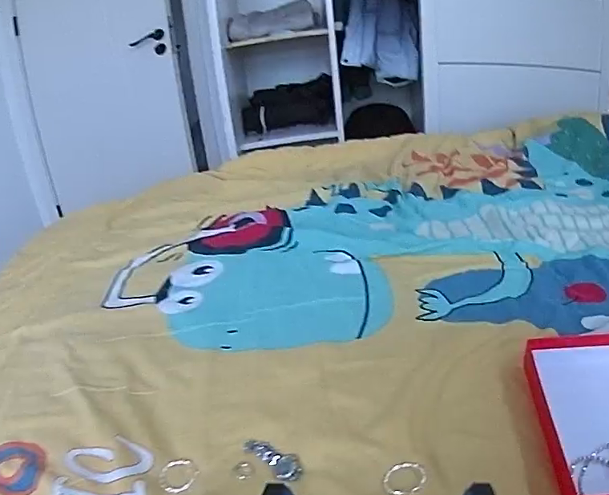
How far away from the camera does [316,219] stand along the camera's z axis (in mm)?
898

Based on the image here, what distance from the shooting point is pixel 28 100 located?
2.08m

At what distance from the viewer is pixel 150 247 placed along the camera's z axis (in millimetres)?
947

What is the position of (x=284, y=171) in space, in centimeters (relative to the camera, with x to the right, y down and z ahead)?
(-5.1, -18.4, 118.0)

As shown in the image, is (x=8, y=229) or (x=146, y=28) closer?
(x=146, y=28)

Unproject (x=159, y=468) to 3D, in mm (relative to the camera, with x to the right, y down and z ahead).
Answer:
(-153, 211, 444)

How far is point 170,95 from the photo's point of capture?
1956 millimetres

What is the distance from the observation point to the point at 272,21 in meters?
1.65

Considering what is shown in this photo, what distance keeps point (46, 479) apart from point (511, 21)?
5.678 feet

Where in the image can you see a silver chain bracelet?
[606,471]

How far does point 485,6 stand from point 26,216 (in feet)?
7.11

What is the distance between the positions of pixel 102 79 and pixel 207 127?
0.54m

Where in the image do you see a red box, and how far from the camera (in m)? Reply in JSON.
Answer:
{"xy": [593, 408], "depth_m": 0.414}

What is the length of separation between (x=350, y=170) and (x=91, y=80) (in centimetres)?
149.2

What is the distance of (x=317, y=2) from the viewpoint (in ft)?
5.82

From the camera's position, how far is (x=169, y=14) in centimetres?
181.0

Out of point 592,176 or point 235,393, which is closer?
point 235,393

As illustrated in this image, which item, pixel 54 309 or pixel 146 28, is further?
pixel 146 28

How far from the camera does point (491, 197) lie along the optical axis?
90.8 centimetres
